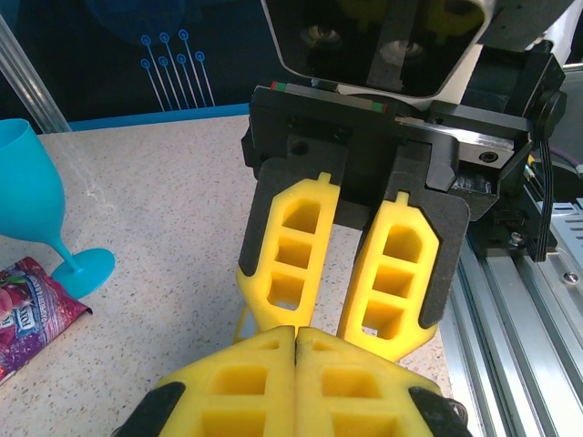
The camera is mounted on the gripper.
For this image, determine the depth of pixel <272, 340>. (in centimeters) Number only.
8.2
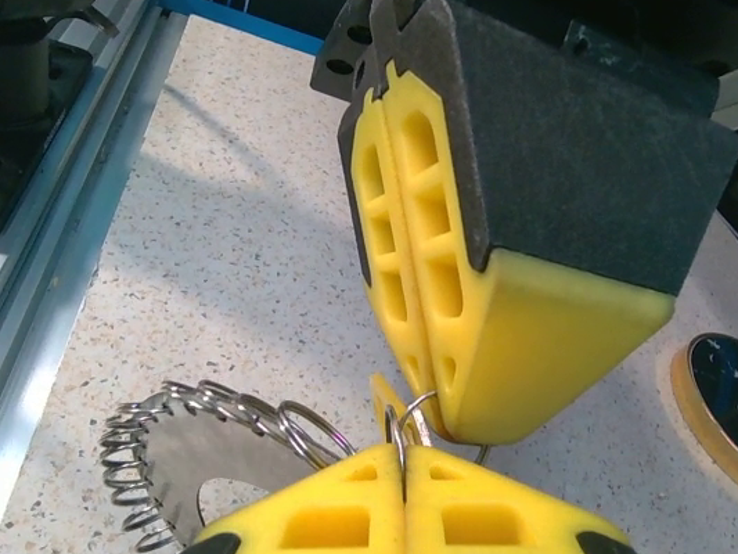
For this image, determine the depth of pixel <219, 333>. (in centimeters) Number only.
30.3
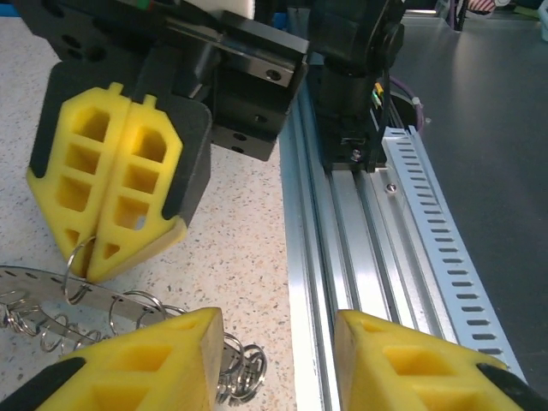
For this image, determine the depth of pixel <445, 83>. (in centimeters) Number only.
47.5
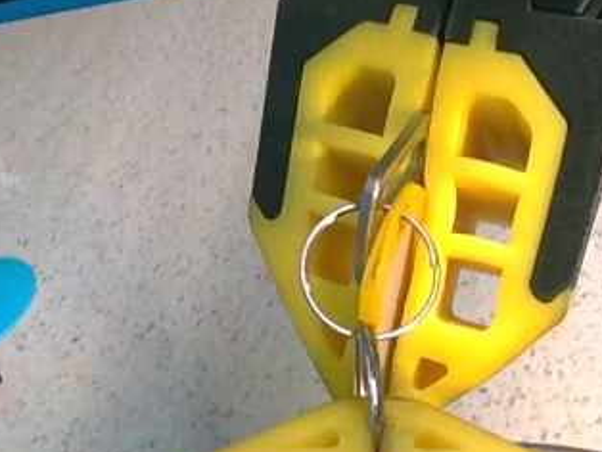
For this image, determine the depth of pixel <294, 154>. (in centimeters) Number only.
11.7
